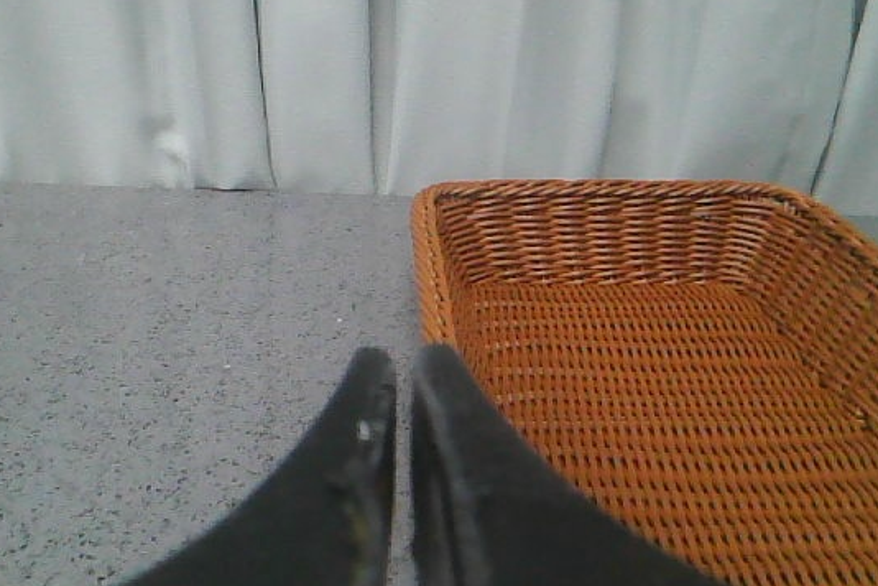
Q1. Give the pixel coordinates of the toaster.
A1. I don't see any toaster in this image.

